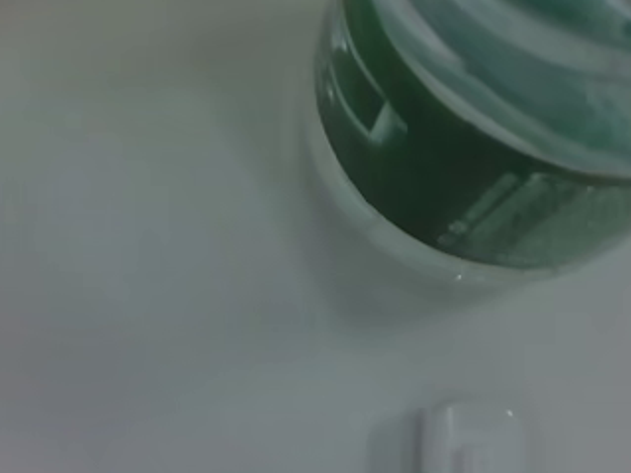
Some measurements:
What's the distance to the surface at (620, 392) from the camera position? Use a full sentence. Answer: The camera is separated from the surface at (620, 392) by 211 millimeters.
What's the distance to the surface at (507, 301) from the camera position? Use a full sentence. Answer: The camera is separated from the surface at (507, 301) by 212 millimeters.
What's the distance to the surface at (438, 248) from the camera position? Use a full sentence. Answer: The camera is separated from the surface at (438, 248) by 182 millimeters.
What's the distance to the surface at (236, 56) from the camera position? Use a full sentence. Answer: The camera is separated from the surface at (236, 56) by 217 millimeters.
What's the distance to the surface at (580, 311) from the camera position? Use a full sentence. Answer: The camera is separated from the surface at (580, 311) by 213 millimeters.
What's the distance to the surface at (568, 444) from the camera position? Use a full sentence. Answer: The camera is separated from the surface at (568, 444) by 208 millimeters.
